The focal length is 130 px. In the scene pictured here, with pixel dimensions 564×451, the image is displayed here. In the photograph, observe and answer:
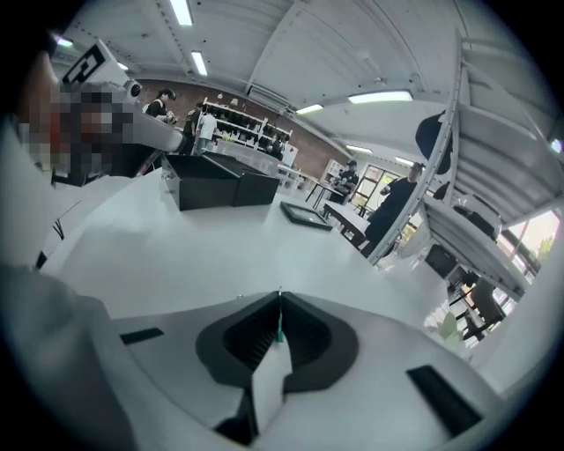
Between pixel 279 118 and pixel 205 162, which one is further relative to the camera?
pixel 279 118

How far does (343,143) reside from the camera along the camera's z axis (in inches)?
185.87

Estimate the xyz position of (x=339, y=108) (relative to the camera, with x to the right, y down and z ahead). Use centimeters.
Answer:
(153.3, -324.2, 279.6)

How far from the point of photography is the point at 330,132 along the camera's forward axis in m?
4.664

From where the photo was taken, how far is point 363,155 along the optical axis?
483.4 centimetres

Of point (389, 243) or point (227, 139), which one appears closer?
point (389, 243)

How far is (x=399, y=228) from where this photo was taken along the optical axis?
0.349 metres

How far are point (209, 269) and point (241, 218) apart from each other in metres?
0.146

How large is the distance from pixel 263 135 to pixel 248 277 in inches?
193.23

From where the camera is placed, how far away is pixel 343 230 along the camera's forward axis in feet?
6.009

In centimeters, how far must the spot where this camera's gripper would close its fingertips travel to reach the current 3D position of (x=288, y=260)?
11.0

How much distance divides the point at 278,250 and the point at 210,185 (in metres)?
0.178

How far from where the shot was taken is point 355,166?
3.111 meters

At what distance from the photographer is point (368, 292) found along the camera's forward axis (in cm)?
21.7

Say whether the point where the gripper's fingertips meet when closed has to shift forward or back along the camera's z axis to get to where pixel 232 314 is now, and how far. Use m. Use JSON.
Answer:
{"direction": "back", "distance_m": 0.037}

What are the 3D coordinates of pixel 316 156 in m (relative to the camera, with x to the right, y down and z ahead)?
(1.358, -2.902, 5.083)

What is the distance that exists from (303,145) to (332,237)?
17.802ft

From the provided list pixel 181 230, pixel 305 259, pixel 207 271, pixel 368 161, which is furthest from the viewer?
pixel 368 161

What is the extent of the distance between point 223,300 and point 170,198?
0.244m

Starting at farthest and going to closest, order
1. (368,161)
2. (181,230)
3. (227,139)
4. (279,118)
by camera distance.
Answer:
(368,161), (279,118), (227,139), (181,230)

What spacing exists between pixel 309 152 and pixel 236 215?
18.461 ft

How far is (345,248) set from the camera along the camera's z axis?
340 mm

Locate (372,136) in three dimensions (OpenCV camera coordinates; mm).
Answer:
(2870, -2927, 3358)

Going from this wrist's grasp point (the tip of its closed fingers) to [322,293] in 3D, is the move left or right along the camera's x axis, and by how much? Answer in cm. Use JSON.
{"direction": "right", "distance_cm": 6.4}

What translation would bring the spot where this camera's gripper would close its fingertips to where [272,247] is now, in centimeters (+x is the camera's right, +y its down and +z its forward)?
(-1.3, -1.4, 12.1)

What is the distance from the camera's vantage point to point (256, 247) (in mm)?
214
